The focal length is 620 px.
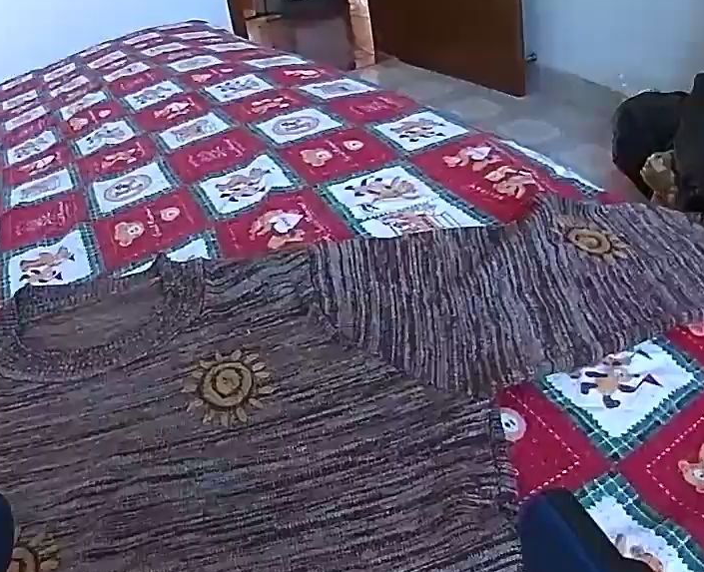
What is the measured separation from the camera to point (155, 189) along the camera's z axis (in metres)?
0.569

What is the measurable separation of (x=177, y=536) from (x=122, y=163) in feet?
1.587

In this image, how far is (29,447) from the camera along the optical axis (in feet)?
1.013

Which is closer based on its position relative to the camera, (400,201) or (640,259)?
(640,259)

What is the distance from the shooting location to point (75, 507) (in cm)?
27.4

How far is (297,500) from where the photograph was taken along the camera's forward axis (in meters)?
0.273

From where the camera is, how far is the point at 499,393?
12.23 inches

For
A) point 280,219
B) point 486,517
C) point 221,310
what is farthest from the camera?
point 280,219

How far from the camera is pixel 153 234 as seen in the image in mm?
500

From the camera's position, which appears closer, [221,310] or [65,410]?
[65,410]

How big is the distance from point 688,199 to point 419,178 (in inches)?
40.25

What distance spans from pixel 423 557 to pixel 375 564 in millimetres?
21

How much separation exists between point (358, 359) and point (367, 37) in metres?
3.283

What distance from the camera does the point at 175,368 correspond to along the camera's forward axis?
34.9cm

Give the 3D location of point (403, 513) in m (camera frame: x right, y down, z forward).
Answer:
(0.025, 0.101, 0.263)

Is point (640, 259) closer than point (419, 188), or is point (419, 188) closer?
point (640, 259)

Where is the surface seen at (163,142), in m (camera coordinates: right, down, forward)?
(-0.215, -0.169, 0.675)

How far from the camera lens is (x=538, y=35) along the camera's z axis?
6.926 feet

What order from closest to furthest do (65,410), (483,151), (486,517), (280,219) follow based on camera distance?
(486,517) < (65,410) < (280,219) < (483,151)

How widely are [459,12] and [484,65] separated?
239 mm

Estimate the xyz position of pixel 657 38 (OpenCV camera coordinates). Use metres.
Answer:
(0.999, -0.788, 1.682)

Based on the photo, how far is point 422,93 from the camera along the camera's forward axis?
2378mm

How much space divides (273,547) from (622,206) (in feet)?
1.202
